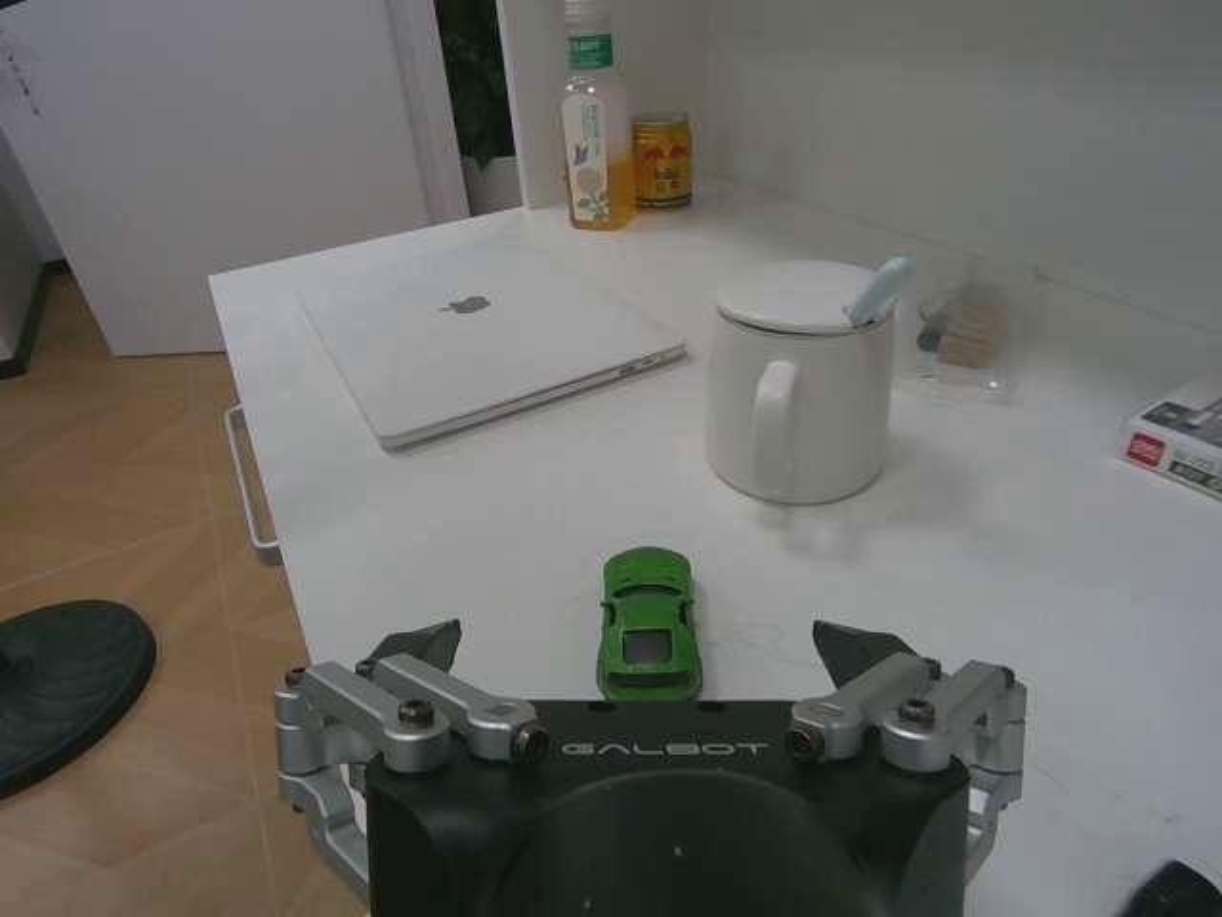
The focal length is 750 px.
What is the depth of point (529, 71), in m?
0.765
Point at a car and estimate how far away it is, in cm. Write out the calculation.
Position in the image: (650, 619)
Edge pixels: (602, 624), (695, 624)
Apparent size = 695 - 602 = 93 px
Physical size ≈ 3.6 cm
Depth = focal length × physical size / apparent size = 750 × 3.6 / 93 = 29.0 cm
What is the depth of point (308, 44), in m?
2.015
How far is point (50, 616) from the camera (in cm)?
139.5
